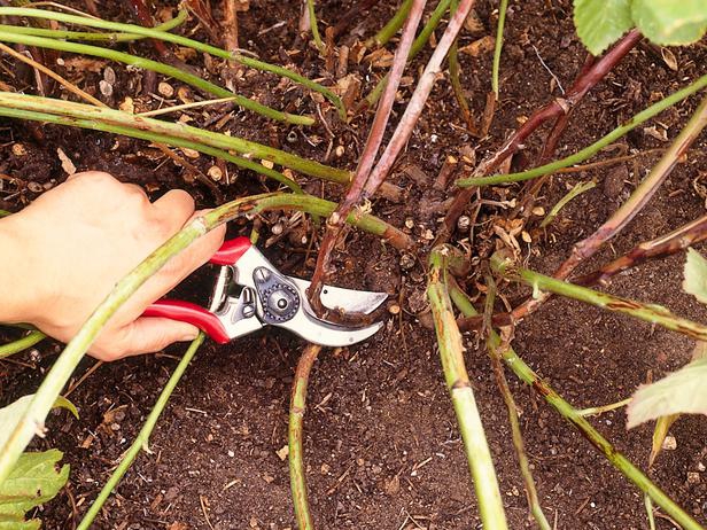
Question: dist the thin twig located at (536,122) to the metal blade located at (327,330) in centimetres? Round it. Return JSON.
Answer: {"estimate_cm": 20}

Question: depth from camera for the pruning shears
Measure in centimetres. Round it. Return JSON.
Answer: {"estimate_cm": 77}

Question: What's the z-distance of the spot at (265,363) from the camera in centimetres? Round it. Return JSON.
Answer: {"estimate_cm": 83}

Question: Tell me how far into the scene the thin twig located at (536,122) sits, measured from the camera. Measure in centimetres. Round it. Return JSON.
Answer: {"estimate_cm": 71}

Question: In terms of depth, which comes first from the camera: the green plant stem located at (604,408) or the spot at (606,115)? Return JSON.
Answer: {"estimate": "green plant stem located at (604,408)"}

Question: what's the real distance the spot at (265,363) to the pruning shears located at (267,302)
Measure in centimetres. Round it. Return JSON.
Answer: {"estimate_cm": 8}

